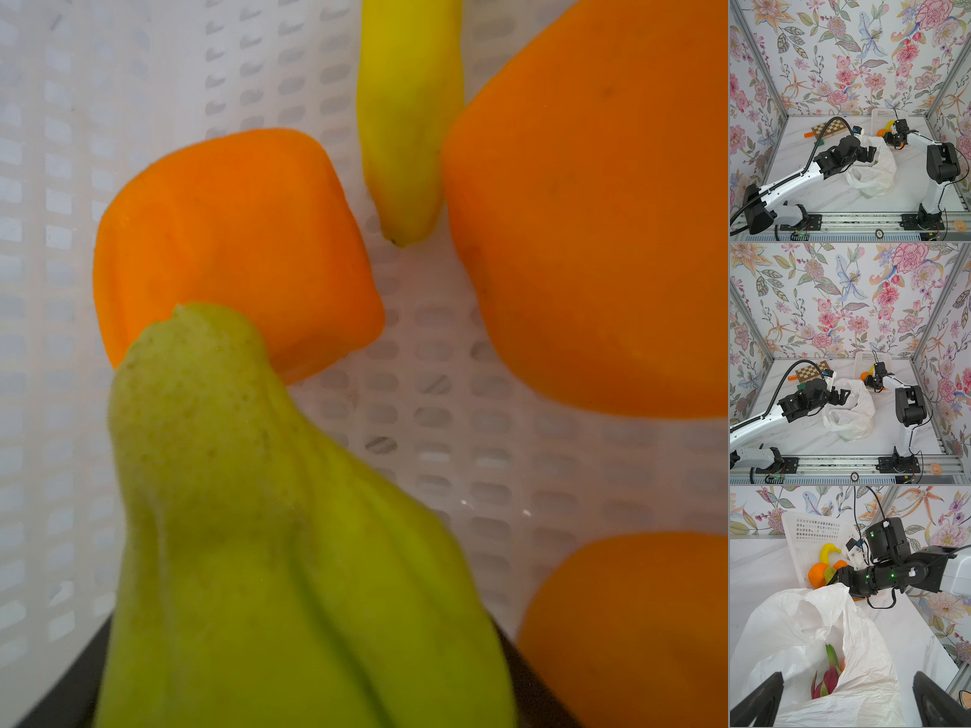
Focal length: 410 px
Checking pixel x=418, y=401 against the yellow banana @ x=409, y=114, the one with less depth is the yellow banana @ x=409, y=114.
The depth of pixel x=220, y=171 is 75 mm.
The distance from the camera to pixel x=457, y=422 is 130 mm.
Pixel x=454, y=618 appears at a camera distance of 60 mm.
